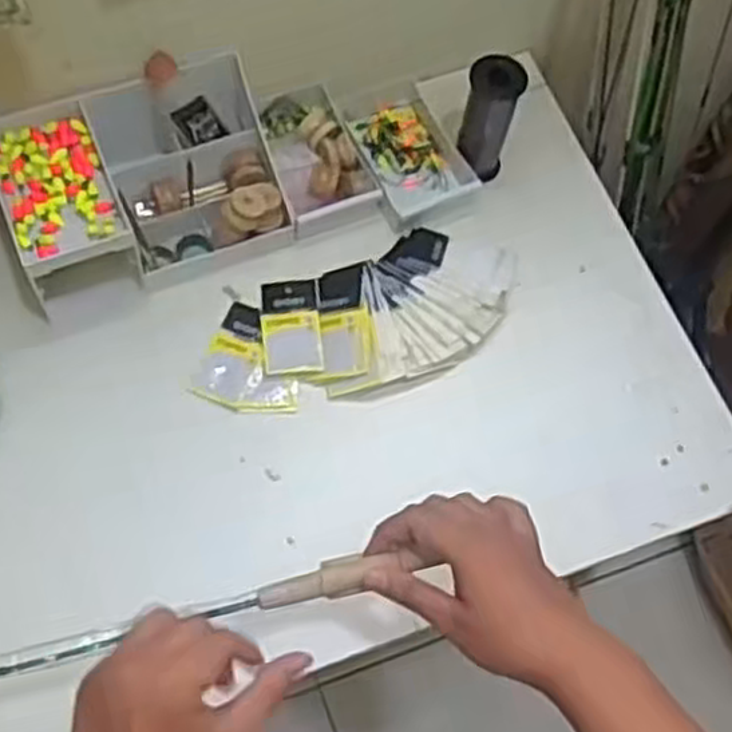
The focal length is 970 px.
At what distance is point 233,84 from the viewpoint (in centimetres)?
85.2

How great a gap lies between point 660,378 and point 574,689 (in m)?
0.386

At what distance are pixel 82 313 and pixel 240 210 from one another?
16.0 centimetres

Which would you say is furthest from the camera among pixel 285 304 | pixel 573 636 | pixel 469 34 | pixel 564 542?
pixel 469 34

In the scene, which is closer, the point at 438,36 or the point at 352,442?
the point at 352,442

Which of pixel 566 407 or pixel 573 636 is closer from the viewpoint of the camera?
pixel 573 636

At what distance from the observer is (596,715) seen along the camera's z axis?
19.91 inches

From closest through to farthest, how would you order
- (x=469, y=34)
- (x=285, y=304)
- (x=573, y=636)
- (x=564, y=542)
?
(x=573, y=636), (x=564, y=542), (x=285, y=304), (x=469, y=34)

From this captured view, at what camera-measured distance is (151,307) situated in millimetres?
836

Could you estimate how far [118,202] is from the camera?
0.797m

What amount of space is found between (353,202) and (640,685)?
1.697 ft

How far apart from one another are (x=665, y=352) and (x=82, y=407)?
0.498 metres

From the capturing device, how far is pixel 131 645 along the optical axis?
20.73 inches

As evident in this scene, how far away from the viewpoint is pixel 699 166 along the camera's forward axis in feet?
4.326

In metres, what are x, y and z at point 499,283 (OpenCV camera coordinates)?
(0.117, -0.072, 0.867)

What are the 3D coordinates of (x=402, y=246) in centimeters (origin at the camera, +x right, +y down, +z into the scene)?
(3.2, -10.7, 89.5)

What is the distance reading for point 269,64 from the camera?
859 mm

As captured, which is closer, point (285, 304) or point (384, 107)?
point (285, 304)

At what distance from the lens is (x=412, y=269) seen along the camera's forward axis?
0.861m

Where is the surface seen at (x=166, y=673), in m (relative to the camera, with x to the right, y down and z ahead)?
(-0.107, 0.165, 0.508)

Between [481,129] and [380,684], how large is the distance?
799mm

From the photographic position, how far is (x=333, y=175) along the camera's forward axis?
0.883 meters
